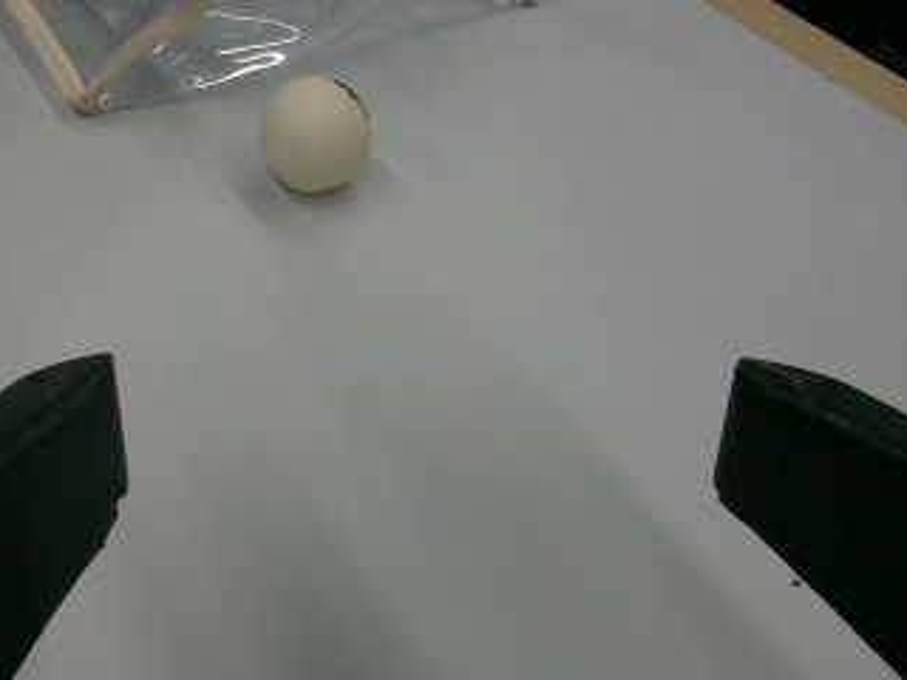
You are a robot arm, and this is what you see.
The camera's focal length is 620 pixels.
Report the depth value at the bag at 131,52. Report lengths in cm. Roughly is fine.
Close to 23 cm.
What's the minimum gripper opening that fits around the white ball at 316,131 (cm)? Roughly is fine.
4 cm, roughly.
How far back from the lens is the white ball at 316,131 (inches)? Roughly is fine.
Close to 8 in.
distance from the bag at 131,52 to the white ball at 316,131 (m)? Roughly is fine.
Estimated: 0.09 m.
